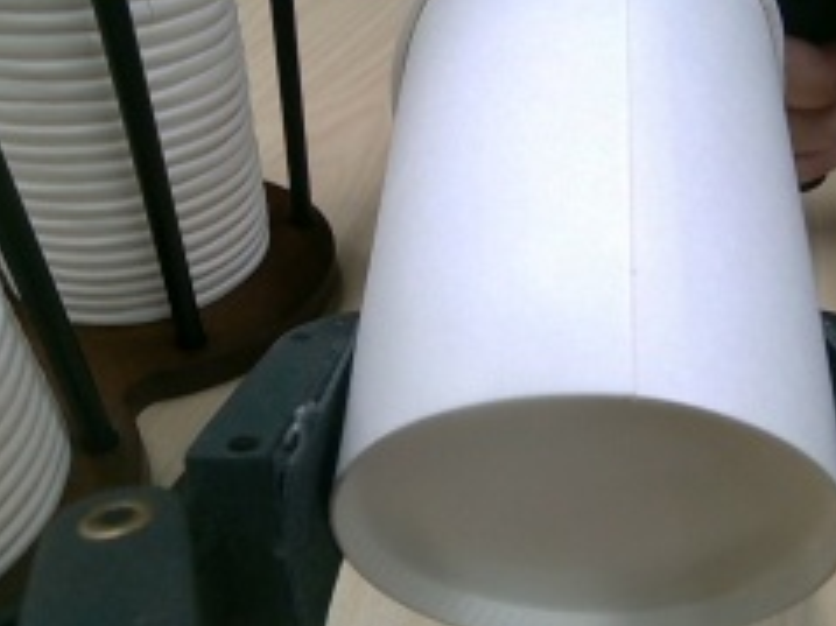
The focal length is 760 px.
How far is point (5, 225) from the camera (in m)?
0.14
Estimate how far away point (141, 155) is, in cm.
16.8
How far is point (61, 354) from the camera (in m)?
0.16
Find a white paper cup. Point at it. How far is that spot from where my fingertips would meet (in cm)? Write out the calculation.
Where the fingertips would meet: at (576, 369), depth ≈ 11.4 cm
White paper cup: at (589, 501), depth ≈ 7.3 cm
Ahead = object depth - fingertip depth = 7.3 - 11.4 = -4.1 cm
Right of the fingertips ≈ -0.2 cm
Down from the fingertips ≈ 1.0 cm
Straight-line distance = √(ahead² + right² + down²) = √((-4.1)² + (-0.2)² + 1.0²) = 4.2 cm
